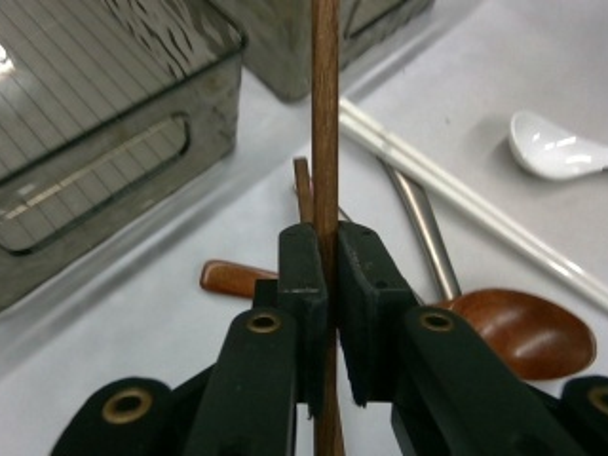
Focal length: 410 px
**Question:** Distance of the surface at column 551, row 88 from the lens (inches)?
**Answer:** 11.3in

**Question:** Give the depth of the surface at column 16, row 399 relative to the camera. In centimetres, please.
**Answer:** 16.6cm

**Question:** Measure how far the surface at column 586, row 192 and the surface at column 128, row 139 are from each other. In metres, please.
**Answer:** 0.263m

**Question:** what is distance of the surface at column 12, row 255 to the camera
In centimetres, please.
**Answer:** 14.9cm

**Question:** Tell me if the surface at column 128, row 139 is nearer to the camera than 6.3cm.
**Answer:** no

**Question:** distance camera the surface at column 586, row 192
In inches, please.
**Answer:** 10.2in

